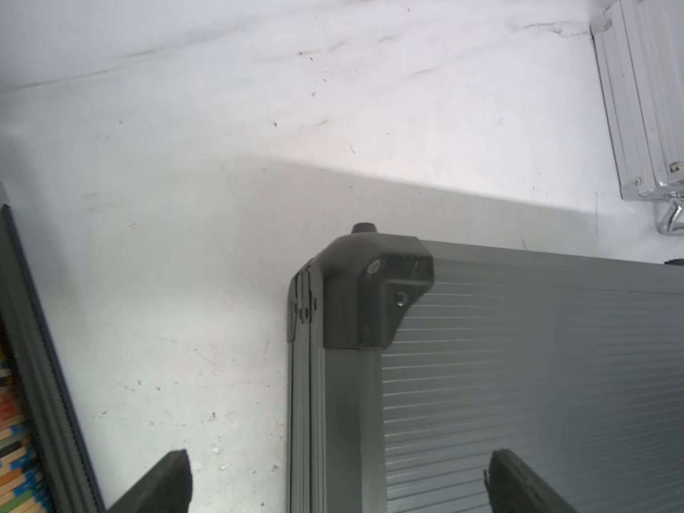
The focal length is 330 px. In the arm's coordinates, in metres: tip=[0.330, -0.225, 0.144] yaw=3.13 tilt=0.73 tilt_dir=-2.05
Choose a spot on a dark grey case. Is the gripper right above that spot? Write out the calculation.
Dark grey case: at (461, 352)
Going straight down, the gripper lands at: (248, 391)
Gap right in the picture ~ 0.090 m
Gap up in the picture ~ 0.024 m
Picture right, in the arm's axes = (cos(yaw), sin(yaw)) = (cos(3.13), sin(3.13)) = (-1.000, 0.012)
Picture up, in the arm's axes = (-sin(yaw), cos(yaw)) = (-0.012, -1.000)
Move = gap right * picture right + gap up * picture up = 0.090 * (-1.000, 0.012) + 0.024 * (-0.012, -1.000) = (-0.090, -0.023) m
Goal = tip + move = (0.330, -0.225) + (-0.090, -0.023) = (0.240, -0.248) m
Length of the move = sqrt((-0.090)**2 + (-0.023)**2) = 0.093 m
Lined up (within 0.02 m)? 0.093 >= 0.02, so no
